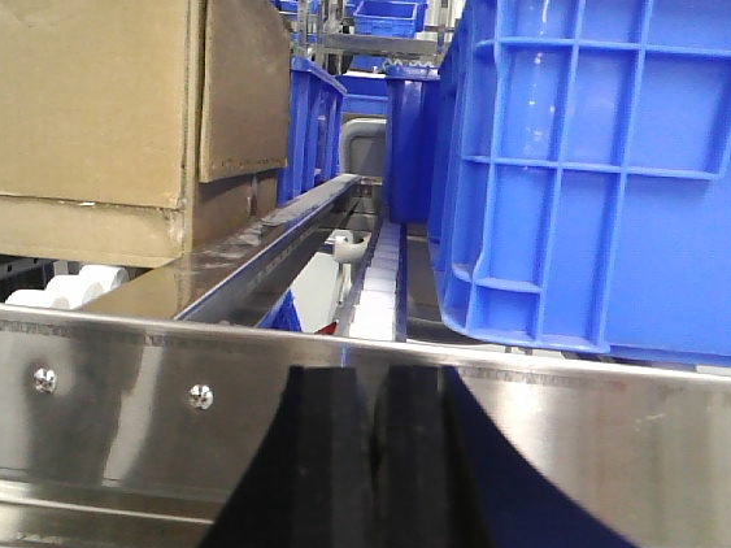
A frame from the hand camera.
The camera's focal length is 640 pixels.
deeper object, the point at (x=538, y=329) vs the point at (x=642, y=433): the point at (x=538, y=329)
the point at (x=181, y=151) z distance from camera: 37.5 cm
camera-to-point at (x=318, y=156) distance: 86.1 cm
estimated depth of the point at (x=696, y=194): 27.5 cm
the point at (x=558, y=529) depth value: 7.1 cm
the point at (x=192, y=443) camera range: 23.4 cm
